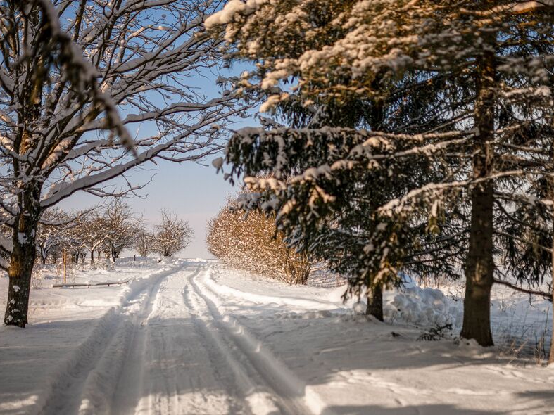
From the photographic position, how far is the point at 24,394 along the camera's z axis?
426 centimetres

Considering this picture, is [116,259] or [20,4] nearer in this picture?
[20,4]

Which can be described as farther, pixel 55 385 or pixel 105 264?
pixel 105 264

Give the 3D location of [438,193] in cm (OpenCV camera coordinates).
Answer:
(219, -19, 475)

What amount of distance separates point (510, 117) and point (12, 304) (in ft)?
34.8

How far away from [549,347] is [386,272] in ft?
16.3

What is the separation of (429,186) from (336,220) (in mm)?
2995

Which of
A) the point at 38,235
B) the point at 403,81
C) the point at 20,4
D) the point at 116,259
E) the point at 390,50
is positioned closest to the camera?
the point at 20,4

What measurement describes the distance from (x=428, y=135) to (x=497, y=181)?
69.8 inches

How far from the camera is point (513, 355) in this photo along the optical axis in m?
5.47

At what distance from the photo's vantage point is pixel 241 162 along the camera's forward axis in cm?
526

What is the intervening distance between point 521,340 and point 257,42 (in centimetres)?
761

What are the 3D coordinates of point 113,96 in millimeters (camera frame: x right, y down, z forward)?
(-3398, -2344, 7940)

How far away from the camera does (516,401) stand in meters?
3.71

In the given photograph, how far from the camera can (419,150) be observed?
4.94m

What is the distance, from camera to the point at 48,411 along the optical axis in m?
4.09

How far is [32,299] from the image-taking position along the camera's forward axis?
42.5ft

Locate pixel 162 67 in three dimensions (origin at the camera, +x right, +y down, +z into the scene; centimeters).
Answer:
(-254, -315, 842)

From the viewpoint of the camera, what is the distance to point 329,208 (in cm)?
497

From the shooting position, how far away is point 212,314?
10194 millimetres

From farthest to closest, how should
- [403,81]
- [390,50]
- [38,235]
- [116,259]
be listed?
[116,259]
[38,235]
[403,81]
[390,50]

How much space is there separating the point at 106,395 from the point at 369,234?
4.46 metres

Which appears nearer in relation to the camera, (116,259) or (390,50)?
(390,50)
